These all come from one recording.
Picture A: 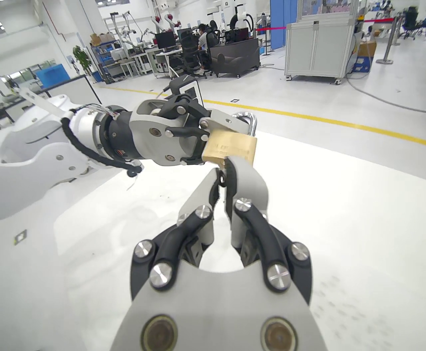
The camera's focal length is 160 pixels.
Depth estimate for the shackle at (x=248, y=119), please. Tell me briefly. About 17 cm.
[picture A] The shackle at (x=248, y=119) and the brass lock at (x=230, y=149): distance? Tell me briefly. Best guess: 5 cm.
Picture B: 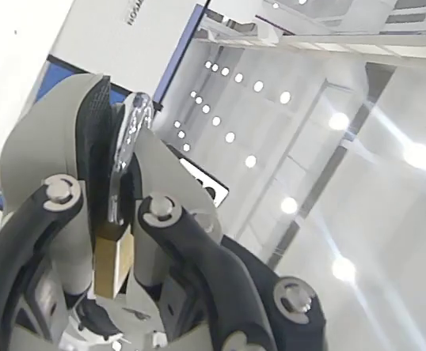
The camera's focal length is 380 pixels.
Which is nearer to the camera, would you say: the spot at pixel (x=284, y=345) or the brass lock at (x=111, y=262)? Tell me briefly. Closer: the spot at pixel (x=284, y=345)
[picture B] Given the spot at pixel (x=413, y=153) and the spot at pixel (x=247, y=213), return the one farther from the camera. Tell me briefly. The spot at pixel (x=247, y=213) is farther.
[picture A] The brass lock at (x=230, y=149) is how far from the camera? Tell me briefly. I'd estimate 15 cm.
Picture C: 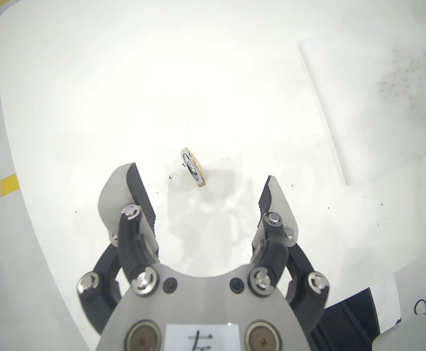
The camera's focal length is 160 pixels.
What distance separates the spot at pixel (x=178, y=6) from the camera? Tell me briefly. 20 cm from the camera.
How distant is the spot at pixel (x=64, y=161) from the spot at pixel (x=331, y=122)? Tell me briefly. Around 36 cm.
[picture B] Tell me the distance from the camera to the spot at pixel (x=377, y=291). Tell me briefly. I'd say 459 cm.
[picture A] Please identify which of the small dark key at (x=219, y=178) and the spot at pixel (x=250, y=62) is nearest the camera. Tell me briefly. That would be the small dark key at (x=219, y=178).
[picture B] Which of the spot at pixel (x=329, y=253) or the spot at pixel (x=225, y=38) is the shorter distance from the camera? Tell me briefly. I'd say the spot at pixel (x=329, y=253).
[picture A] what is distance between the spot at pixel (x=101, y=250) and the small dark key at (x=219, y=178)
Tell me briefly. Looks like 36 cm.
